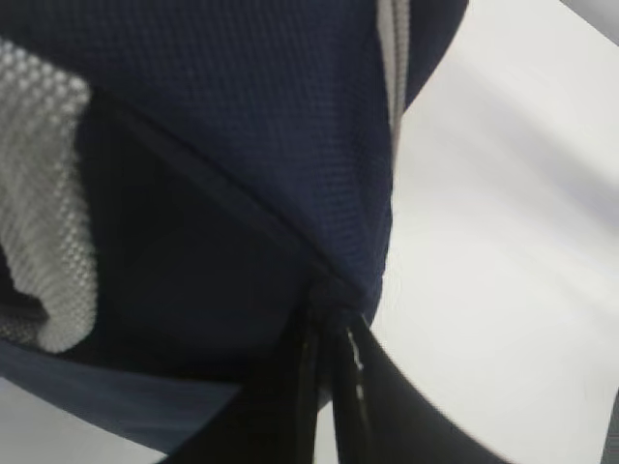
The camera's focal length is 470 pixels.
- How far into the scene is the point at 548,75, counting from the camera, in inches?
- ~20.3 in
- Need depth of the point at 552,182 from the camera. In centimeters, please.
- ~45.0 cm
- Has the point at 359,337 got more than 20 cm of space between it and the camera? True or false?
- False
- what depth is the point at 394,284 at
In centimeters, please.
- ~33.9 cm
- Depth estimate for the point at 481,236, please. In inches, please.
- ~15.3 in
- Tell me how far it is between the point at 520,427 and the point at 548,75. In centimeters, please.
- ~37.0 cm
